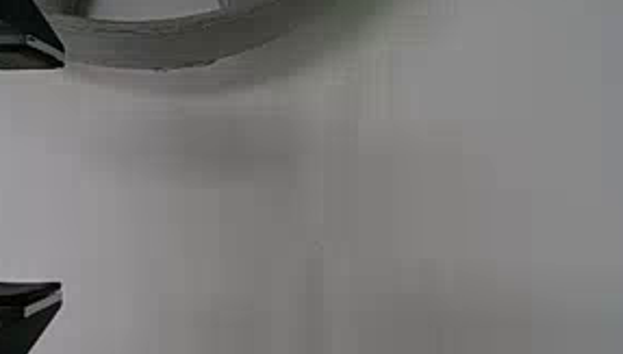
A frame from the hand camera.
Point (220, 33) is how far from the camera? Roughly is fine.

20 cm.

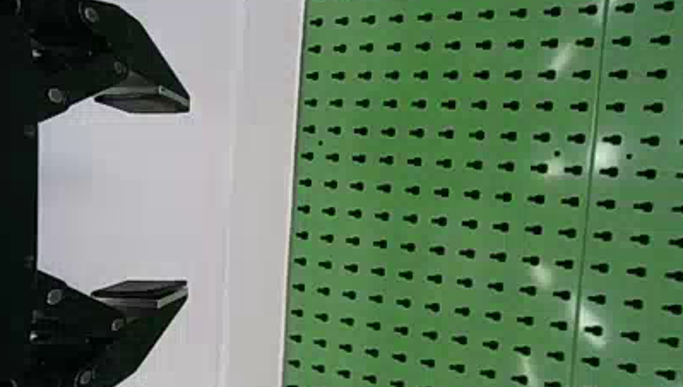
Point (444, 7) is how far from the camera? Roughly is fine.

63 cm.

